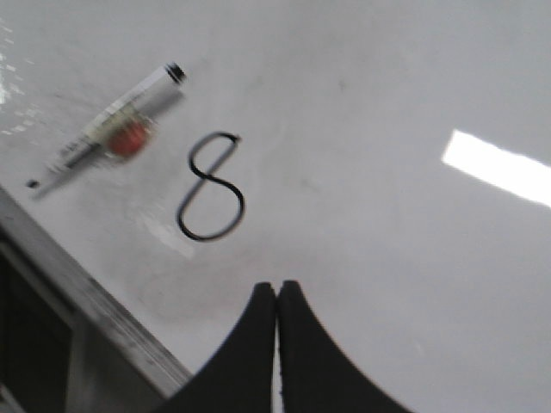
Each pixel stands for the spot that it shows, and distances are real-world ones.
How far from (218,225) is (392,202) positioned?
11.4 cm

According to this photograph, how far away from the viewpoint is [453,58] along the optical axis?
277 millimetres

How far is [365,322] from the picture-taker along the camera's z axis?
23.9 cm

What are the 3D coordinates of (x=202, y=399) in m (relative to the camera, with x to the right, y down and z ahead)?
(-0.011, 0.030, 0.064)

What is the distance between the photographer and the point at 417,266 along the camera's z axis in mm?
241

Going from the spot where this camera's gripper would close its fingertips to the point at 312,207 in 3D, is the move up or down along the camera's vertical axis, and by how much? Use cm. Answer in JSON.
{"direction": "up", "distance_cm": 2.5}

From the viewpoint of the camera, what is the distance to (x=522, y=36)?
0.887 ft

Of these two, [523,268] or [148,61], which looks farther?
[148,61]

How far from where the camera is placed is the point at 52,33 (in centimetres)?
38.6

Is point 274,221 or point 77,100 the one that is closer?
point 274,221

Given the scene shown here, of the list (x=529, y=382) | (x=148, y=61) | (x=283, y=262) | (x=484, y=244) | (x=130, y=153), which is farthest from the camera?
(x=148, y=61)

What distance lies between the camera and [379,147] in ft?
0.886

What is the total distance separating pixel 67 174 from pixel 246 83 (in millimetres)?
154

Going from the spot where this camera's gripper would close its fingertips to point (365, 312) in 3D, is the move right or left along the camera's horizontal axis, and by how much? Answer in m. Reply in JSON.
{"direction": "right", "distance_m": 0.049}

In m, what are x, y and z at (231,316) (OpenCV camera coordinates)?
(-0.029, 0.073, 0.261)

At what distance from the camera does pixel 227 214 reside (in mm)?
284

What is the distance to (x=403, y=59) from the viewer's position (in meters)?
0.287

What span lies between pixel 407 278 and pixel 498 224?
5.8cm

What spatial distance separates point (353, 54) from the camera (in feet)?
0.980

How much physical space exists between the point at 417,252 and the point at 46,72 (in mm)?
340

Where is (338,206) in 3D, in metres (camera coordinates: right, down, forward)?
(0.038, 0.006, 0.265)

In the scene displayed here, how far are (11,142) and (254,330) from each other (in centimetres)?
34.9

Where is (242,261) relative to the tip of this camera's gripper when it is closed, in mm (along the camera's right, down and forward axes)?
(-24, 10, 153)

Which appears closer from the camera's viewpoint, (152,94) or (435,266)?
(435,266)

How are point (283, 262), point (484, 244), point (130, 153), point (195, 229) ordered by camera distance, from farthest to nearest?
point (130, 153), point (195, 229), point (283, 262), point (484, 244)

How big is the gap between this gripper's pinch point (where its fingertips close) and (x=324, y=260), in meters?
0.142

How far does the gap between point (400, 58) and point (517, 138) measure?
0.092m
